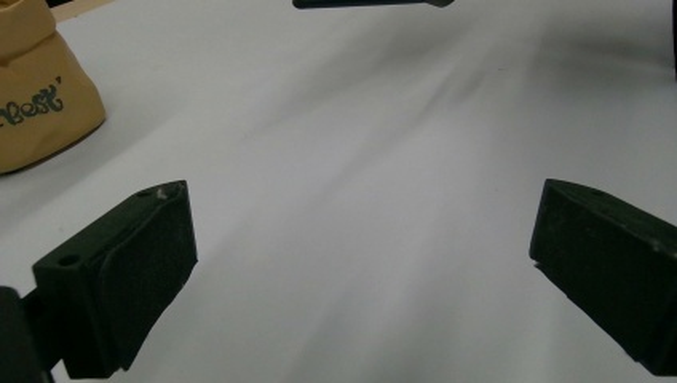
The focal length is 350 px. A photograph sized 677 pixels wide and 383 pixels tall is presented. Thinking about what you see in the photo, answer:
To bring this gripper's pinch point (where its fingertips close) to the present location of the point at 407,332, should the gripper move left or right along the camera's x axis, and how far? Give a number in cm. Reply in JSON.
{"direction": "right", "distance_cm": 1.8}

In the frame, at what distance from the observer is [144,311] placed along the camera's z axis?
0.070m

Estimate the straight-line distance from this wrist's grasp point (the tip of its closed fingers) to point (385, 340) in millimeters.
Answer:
64

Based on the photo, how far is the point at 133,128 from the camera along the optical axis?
224mm

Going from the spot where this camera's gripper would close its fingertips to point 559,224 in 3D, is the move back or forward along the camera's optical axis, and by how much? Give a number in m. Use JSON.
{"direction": "back", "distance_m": 0.028}

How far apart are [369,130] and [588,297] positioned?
16.7 cm

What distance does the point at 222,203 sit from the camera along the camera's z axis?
0.604ft

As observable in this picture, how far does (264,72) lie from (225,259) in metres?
0.166

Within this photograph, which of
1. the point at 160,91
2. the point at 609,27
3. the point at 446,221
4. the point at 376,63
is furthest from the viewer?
the point at 609,27

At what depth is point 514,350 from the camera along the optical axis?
0.137m

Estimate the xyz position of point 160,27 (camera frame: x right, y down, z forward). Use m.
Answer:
(-0.166, -0.153, 0.321)

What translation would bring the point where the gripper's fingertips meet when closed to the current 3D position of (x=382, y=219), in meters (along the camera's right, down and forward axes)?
(0.013, 0.012, 0.067)

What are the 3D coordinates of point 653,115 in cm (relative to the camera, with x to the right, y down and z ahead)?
(22.3, -5.4, 24.3)

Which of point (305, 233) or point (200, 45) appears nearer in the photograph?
point (305, 233)

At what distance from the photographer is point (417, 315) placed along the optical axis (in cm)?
14.6

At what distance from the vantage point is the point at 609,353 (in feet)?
0.448

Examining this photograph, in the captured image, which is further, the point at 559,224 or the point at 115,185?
the point at 115,185

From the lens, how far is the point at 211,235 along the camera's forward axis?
17.1 cm

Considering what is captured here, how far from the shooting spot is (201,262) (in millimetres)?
161

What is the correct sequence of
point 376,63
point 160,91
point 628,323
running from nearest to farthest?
point 628,323 → point 160,91 → point 376,63

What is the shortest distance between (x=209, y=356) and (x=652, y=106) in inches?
12.89

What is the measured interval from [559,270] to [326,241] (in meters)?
0.104

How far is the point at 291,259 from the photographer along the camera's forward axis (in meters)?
0.163

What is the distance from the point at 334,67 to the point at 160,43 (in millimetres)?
156

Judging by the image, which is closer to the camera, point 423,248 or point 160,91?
point 423,248

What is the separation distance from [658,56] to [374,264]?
332 mm

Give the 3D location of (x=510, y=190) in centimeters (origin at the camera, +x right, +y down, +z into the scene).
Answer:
(9.6, -0.1, 19.3)
